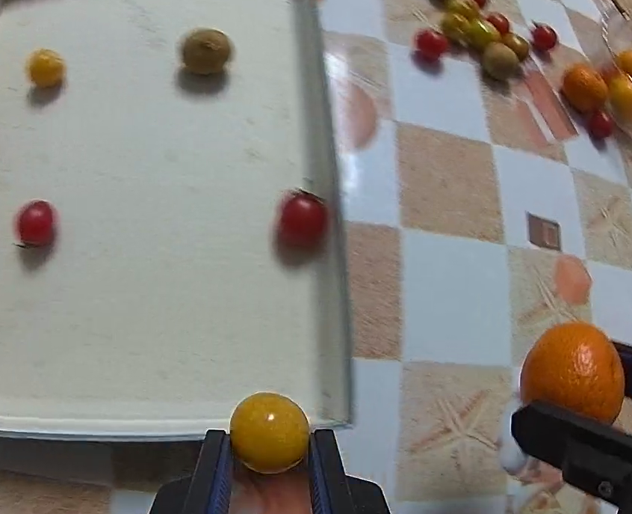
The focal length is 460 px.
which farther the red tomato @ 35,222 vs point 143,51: point 143,51
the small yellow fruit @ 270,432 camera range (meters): 0.110
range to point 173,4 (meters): 0.254
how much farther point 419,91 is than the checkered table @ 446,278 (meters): 0.038
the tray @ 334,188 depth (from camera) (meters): 0.199
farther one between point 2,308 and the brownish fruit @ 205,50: brownish fruit @ 205,50
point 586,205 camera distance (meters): 0.272
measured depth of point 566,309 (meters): 0.242
